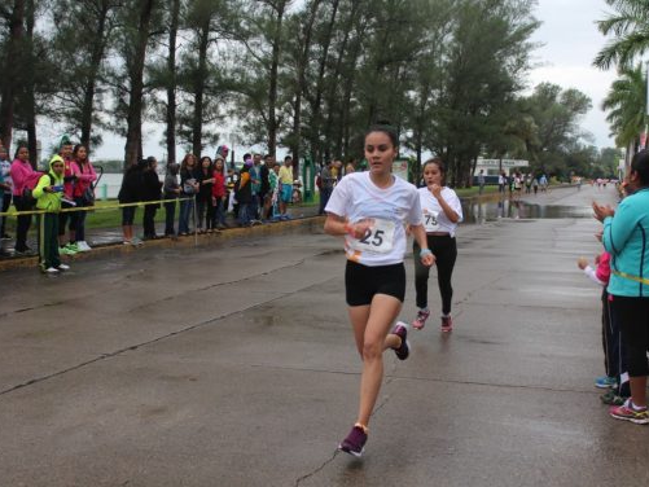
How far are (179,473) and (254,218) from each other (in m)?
16.8

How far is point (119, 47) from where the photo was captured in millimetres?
19557

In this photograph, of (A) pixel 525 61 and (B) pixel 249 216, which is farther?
(A) pixel 525 61

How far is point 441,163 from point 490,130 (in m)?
44.2

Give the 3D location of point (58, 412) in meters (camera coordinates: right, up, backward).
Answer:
(-1.80, -1.15, -5.03)

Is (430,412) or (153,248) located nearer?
(430,412)

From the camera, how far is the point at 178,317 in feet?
27.2

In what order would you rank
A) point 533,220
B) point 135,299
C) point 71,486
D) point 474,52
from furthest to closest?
point 474,52 → point 533,220 → point 135,299 → point 71,486

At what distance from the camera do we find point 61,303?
9.15 meters

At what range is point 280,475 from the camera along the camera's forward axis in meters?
4.00

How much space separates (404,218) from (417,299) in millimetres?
3356

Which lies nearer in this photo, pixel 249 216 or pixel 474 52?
pixel 249 216

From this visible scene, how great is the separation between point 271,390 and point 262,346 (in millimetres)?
1421

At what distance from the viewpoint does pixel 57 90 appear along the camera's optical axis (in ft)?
58.9

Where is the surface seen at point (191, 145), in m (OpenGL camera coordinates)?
(-4.64, 3.40, -25.67)

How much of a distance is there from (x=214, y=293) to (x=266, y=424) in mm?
5300

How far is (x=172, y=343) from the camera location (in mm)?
7039

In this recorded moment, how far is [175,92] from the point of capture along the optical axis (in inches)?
878

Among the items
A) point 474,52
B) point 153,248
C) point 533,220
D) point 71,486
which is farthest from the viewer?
point 474,52

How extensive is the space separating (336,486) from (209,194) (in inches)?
552

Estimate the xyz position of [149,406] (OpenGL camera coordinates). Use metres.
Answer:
(-1.22, -1.14, -5.17)

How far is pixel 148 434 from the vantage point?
4.62 meters

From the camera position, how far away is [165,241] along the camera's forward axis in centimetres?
1590
